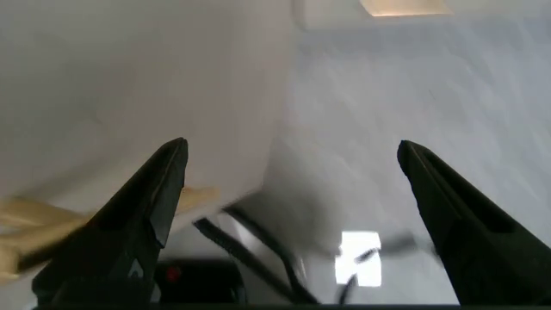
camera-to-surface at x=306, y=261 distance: 804 mm
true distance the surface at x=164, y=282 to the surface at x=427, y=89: 817 mm
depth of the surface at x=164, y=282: 572 mm
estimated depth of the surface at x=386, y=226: 780 mm
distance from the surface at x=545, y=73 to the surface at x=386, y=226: 593 mm
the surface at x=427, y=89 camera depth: 778 mm
